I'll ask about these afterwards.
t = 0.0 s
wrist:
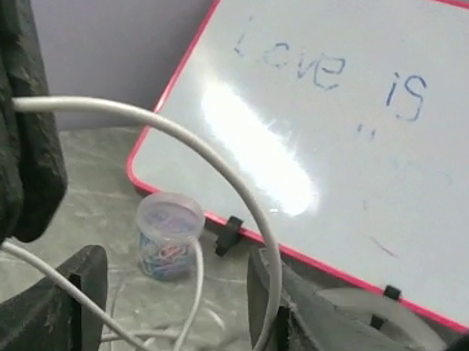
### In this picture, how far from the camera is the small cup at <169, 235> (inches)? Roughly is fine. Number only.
19

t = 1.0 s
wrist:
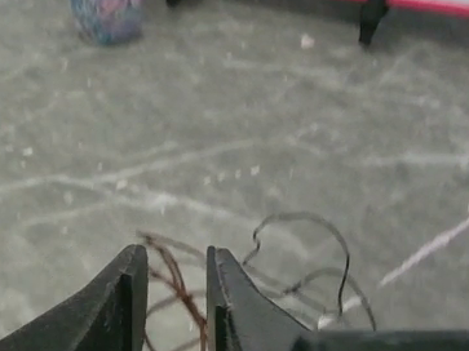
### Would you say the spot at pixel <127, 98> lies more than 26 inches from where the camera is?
No.

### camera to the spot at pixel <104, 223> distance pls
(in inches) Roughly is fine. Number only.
13

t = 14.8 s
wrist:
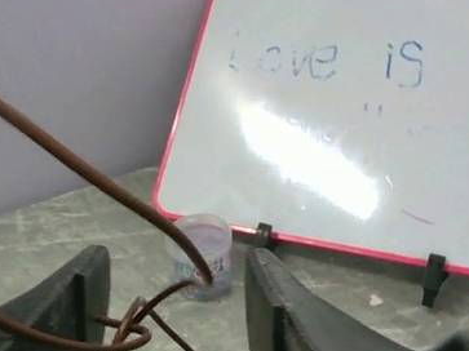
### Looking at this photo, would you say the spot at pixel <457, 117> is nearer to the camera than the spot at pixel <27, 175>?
Yes.

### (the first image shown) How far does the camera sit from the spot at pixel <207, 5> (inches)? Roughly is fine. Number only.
26

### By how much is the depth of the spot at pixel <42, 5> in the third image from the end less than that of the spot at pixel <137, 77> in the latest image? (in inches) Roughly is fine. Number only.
4

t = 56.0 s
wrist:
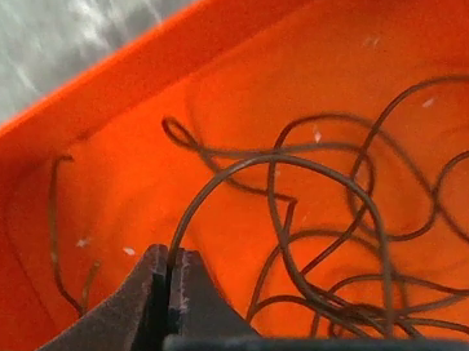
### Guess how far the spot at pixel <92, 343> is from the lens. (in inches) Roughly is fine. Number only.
3

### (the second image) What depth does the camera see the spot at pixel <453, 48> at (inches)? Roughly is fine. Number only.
17

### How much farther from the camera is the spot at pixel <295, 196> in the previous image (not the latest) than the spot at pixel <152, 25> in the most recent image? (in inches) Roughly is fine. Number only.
13

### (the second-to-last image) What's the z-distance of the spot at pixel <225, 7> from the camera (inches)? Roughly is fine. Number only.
25

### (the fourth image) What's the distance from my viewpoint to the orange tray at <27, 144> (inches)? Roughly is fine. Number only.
7

